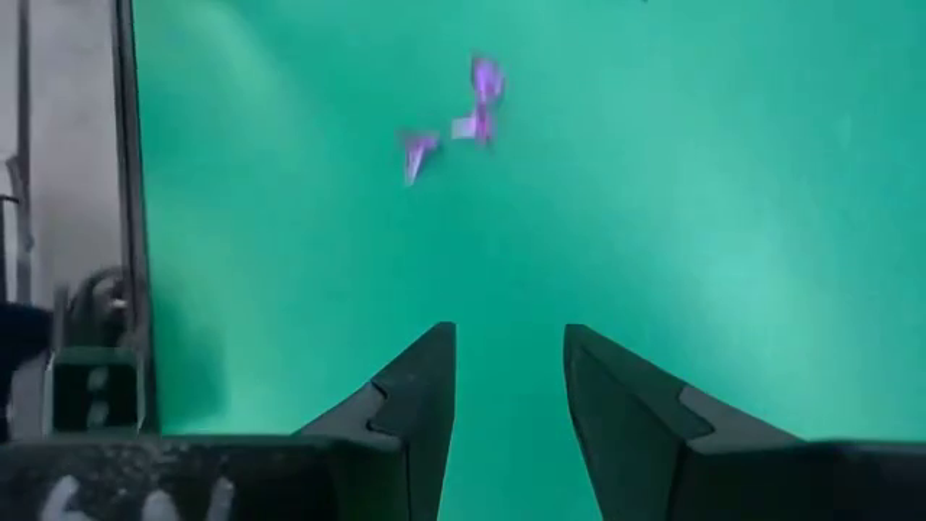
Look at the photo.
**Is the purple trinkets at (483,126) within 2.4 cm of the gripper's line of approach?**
no

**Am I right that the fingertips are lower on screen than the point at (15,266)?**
yes

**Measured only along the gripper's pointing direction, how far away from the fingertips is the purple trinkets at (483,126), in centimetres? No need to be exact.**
14 cm

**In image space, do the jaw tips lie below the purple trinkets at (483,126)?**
yes

